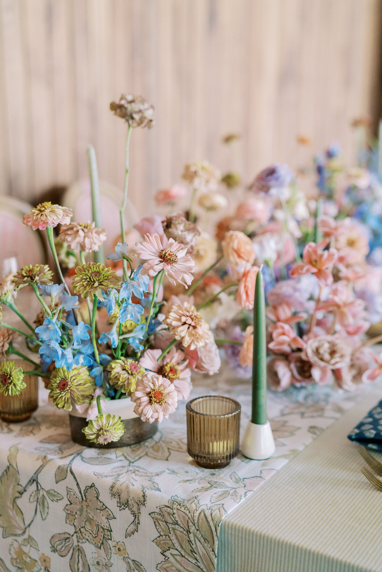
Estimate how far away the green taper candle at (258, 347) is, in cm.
64.7
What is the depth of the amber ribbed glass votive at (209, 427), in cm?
63.2
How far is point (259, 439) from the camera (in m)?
0.663
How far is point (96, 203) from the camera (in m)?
0.730
